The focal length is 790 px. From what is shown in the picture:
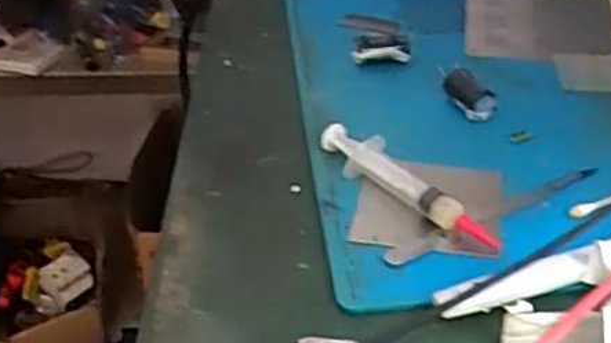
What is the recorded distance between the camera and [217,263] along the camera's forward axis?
1.126 ft

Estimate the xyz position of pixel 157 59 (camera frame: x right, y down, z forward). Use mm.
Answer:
(-176, -135, 994)

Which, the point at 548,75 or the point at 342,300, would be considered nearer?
the point at 342,300

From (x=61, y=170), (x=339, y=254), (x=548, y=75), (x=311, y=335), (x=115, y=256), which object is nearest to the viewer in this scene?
(x=311, y=335)

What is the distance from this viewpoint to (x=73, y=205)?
1.470 metres

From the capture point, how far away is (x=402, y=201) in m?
0.364

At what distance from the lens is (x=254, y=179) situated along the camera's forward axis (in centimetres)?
39.2

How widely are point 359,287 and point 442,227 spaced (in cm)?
4.9

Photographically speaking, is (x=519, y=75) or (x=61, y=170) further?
(x=61, y=170)

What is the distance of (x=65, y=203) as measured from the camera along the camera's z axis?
1456mm

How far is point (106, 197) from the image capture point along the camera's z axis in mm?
1590

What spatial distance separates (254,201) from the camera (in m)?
0.383

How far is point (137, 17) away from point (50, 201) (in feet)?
1.822

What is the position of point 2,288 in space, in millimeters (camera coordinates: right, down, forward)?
(-472, 185, 1319)

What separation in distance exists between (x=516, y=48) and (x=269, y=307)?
27.6 cm

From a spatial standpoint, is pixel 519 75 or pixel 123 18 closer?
pixel 519 75

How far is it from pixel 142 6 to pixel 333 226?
74.8cm

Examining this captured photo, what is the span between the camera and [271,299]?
325mm

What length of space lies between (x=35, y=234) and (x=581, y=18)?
3.801ft

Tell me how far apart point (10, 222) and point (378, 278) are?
50.80 inches

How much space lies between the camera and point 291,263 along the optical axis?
1.129 ft

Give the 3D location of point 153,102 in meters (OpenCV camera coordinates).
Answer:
(-0.274, -0.126, 1.509)

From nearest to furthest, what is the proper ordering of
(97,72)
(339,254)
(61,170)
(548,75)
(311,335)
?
(311,335) < (339,254) < (548,75) < (97,72) < (61,170)
